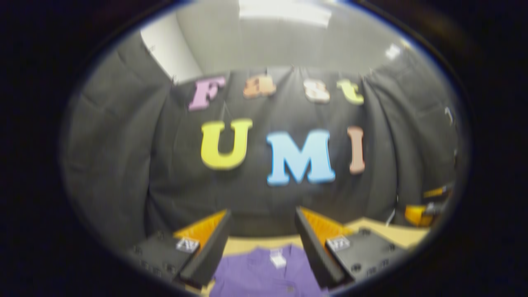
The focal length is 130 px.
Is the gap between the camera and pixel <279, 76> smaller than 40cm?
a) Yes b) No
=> b
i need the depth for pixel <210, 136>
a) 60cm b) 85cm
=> b
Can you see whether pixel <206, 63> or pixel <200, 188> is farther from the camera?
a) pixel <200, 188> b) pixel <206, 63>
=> b
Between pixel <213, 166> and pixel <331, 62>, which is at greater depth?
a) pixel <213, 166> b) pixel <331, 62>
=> b
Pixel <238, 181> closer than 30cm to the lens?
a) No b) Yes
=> a
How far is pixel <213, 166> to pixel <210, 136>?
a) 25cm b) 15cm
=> a
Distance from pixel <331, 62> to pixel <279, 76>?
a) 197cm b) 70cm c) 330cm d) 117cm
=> a
